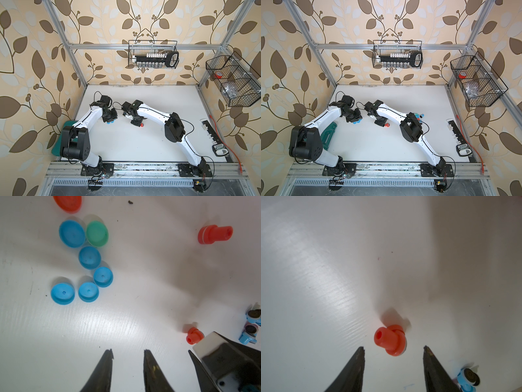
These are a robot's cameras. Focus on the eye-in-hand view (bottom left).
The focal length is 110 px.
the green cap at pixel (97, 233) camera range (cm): 12.9
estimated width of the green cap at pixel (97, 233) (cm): 2.6
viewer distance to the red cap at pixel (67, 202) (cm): 11.3
